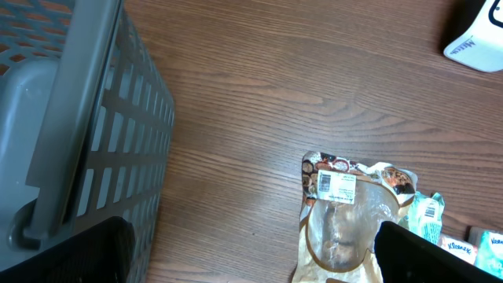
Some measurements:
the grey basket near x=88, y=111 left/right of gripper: Left
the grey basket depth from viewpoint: 10.0 cm
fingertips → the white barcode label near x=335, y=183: 27.1 cm
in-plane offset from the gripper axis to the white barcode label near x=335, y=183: 11.2 cm right and 12.7 cm down
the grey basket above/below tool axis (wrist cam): 3.9 cm up
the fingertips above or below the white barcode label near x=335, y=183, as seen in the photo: Below
